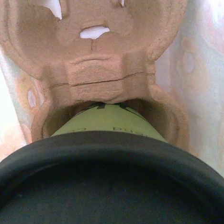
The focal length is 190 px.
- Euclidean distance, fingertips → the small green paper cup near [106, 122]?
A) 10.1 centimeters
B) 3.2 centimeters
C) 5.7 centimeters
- B) 3.2 centimeters
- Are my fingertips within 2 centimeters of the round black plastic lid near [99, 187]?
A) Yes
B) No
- B) No
